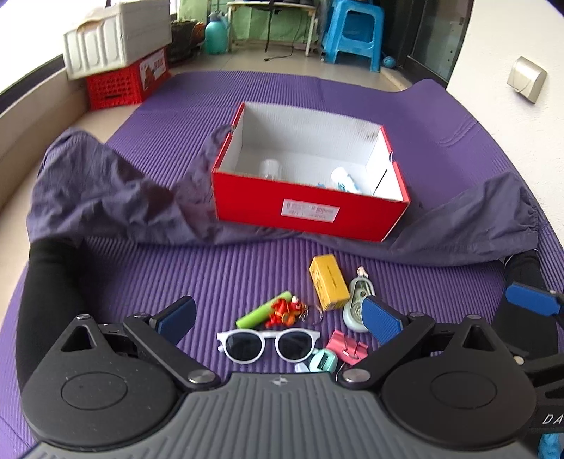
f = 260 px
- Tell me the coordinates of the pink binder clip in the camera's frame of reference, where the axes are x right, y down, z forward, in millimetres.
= (89, 143, 292)
